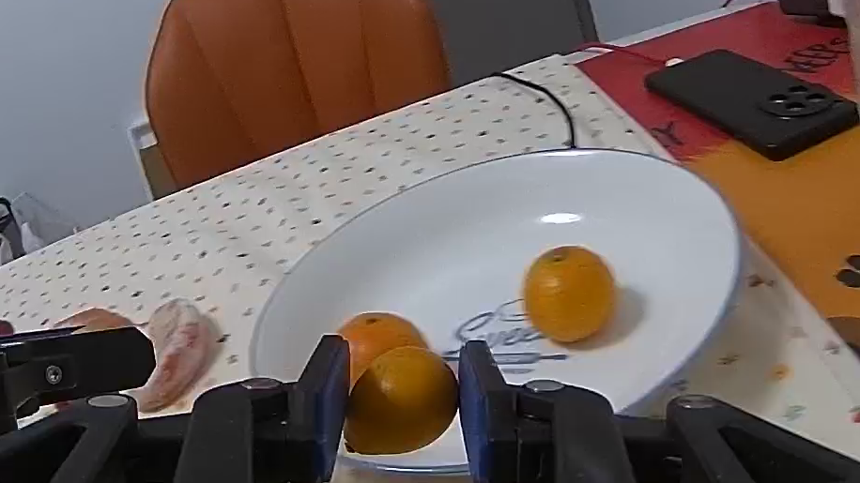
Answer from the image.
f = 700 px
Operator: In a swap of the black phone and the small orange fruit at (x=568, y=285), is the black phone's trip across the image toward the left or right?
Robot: left
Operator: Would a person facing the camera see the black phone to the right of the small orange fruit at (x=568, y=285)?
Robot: no
